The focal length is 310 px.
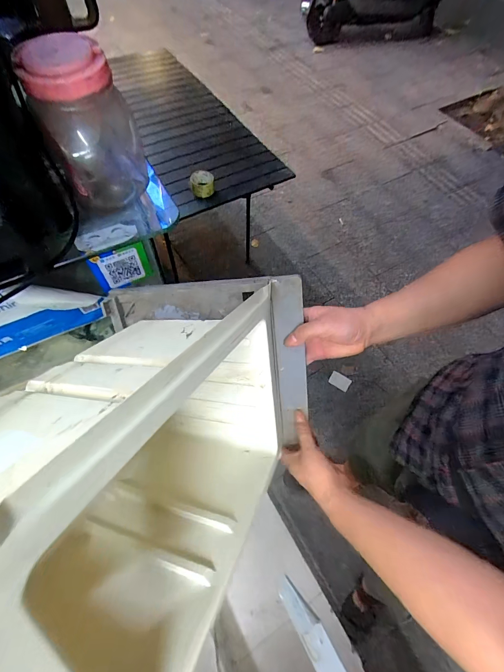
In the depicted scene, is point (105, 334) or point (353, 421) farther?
point (353, 421)

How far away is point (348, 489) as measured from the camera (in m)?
0.45

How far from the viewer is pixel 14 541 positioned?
13.0 centimetres

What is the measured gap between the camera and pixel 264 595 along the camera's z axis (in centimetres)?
96.6

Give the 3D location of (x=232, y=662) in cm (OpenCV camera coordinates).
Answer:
(-5.8, 98.6, 93.2)

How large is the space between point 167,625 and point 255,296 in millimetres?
360

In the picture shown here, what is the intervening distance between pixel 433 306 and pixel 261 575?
1.02 meters

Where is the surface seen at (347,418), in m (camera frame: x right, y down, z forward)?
(0.440, 0.380, 1.426)

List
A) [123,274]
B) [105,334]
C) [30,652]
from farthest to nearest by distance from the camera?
1. [105,334]
2. [123,274]
3. [30,652]

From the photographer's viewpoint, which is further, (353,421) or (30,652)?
(353,421)

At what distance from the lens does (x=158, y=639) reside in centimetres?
29.7

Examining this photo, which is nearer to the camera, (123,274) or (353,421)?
(123,274)

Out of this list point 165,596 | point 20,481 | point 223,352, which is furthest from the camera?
point 165,596

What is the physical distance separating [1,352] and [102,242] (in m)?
0.31

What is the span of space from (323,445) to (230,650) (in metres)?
0.76

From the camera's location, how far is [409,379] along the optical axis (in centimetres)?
141.1

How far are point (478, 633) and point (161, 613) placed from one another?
293mm

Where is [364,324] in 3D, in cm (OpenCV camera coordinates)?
(16.3, -1.7, 44.9)

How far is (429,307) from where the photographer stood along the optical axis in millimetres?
439

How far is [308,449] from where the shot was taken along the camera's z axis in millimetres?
487

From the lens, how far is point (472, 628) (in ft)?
0.89

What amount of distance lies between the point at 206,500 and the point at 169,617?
0.428 ft

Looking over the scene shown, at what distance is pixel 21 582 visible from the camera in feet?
0.44
